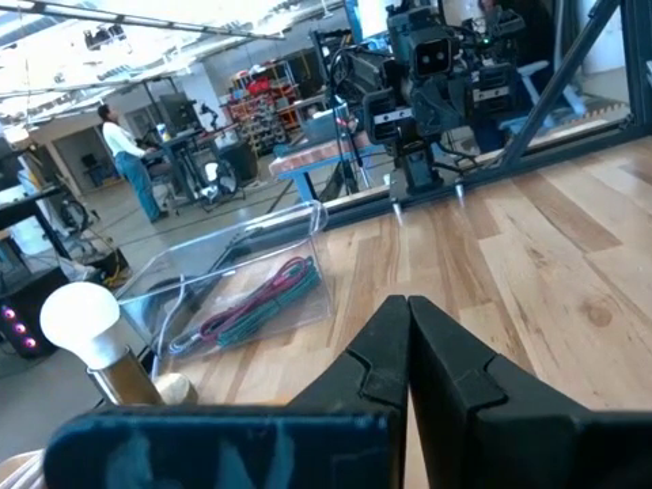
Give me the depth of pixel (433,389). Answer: 0.07 m
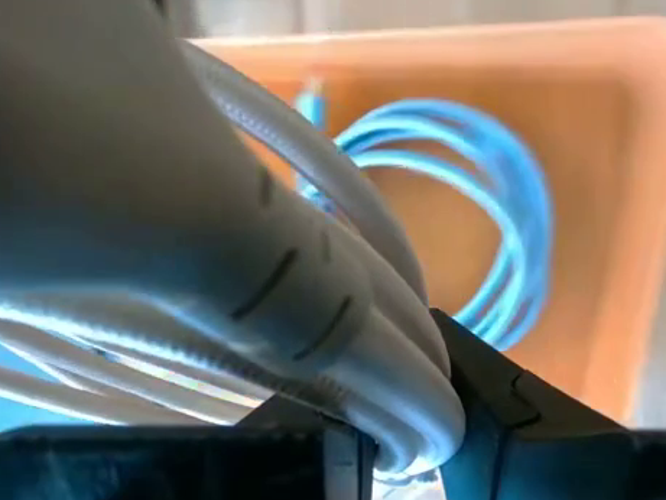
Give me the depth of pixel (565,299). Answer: 0.23 m
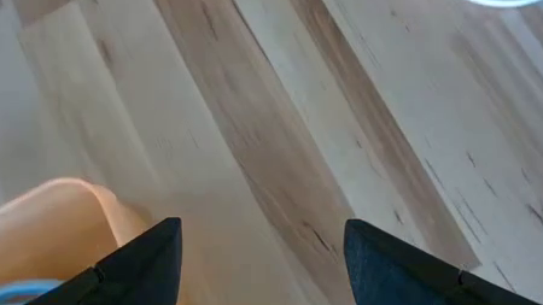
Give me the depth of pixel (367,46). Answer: 0.24 m
